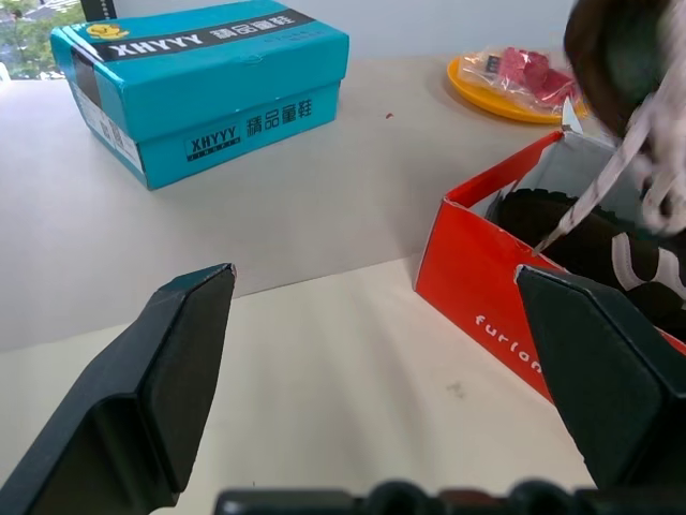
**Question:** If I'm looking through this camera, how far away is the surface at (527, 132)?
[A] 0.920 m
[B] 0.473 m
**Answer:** B

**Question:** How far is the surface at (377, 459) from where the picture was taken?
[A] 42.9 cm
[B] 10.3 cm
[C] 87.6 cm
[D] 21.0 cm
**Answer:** D

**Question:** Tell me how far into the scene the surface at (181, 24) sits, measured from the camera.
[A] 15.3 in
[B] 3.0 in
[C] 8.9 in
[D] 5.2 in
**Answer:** A

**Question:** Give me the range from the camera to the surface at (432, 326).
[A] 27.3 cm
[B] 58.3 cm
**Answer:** A

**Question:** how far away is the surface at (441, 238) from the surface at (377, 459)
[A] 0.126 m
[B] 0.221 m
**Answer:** A

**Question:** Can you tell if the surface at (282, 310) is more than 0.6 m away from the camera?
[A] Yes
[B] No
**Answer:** B

